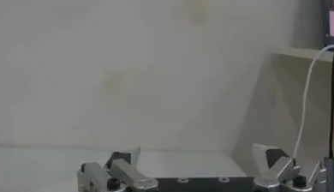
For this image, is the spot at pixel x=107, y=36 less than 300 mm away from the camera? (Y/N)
N
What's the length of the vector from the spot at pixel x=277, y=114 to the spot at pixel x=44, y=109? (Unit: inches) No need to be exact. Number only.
21
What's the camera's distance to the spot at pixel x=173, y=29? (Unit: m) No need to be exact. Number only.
0.60
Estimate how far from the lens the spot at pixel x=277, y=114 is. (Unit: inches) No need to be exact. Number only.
27
